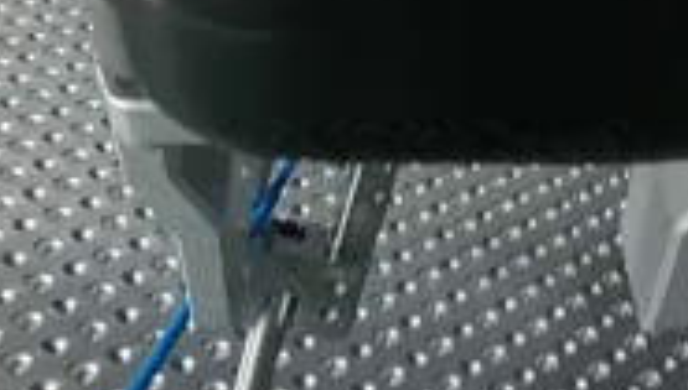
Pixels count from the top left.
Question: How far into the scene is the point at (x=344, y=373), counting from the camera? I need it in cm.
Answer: 37.8

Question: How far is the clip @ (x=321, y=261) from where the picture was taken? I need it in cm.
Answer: 21.5

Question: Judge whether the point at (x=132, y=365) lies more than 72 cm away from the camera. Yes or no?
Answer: No.

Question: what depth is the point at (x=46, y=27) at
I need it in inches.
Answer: 20.6

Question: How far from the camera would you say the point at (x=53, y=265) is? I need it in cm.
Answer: 38.5

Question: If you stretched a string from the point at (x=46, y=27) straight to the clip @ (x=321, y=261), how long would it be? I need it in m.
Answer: 0.347

